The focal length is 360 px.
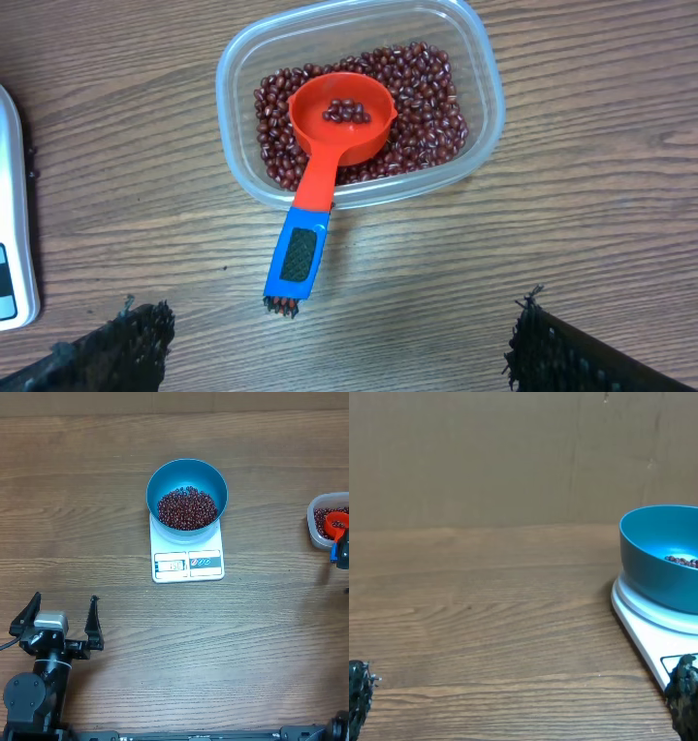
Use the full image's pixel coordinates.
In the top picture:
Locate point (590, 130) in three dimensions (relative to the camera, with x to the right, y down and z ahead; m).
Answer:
(0.180, -0.047, 0.259)

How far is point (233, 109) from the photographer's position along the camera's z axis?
0.676 ft

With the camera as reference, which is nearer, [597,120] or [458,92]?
[458,92]

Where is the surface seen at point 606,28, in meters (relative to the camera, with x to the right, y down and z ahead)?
(0.198, -0.127, 0.268)

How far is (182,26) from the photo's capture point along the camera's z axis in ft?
0.956

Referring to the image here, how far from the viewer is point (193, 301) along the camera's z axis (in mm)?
260

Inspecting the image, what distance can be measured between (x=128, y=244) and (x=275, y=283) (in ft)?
0.556

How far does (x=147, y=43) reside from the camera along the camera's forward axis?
291mm

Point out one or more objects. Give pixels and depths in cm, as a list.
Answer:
- tub (493,103): 19.4 cm
- scoop (316,201): 18.1 cm

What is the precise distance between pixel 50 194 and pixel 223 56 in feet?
0.648

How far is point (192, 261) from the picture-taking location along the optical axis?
0.868ft

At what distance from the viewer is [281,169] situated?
230 millimetres

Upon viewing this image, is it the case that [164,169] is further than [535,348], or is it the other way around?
[164,169]

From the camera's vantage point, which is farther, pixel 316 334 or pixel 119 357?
pixel 316 334

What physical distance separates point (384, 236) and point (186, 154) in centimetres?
16.6

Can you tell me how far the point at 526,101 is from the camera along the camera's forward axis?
0.868 ft

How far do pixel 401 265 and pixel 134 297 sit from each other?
20.0 cm

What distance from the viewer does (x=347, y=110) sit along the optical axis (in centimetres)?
24.2
